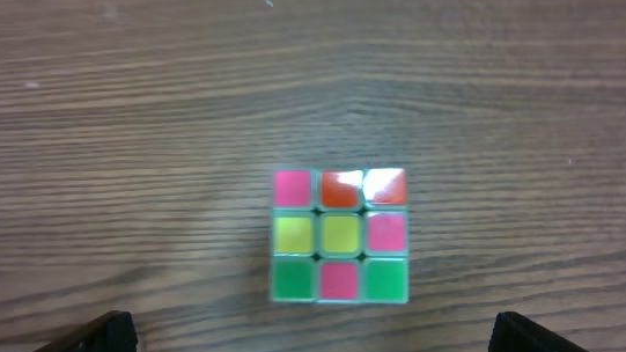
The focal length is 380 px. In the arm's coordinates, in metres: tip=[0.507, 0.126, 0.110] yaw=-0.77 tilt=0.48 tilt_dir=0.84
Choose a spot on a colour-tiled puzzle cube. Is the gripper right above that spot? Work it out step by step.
Colour-tiled puzzle cube: at (339, 224)
Spot straight below the gripper: (309, 288)
Gap right in the image ≈ 0.012 m
Gap up in the image ≈ 0.027 m
Image right, in the arm's axes = (cos(yaw), sin(yaw)) = (cos(-0.77), sin(-0.77)) = (0.718, -0.696)
Image up, in the arm's axes = (-sin(yaw), cos(yaw)) = (0.696, 0.718)
Move = gap right · image right + gap up · image up = 0.012 · (0.718, -0.696) + 0.027 · (0.696, 0.718) = (0.027, 0.011) m
New position = tip + move = (0.507, 0.126) + (0.027, 0.011) = (0.534, 0.137) m
Distance to move = √(0.027² + 0.011²) = 0.029 m
Lined up (within 0.02 m)? 0.029 ≥ 0.02, so no
